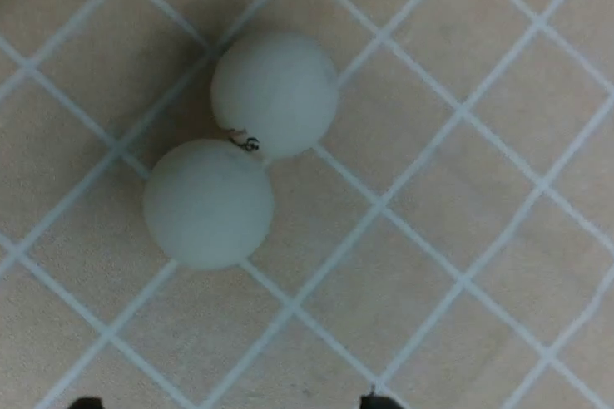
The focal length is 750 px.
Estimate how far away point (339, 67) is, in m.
0.26
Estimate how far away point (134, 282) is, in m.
0.24
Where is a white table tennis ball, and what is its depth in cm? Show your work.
Pixel: (210, 194)
Opposite edges: (143, 204), (273, 204)
Apparent span = 273 - 143 = 130 px
Physical span: about 3.9 cm
Distance from the camera = focal length * physical span / apparent span = 750 * 3.9 / 130 = 22.5 cm
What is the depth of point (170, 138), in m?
0.25
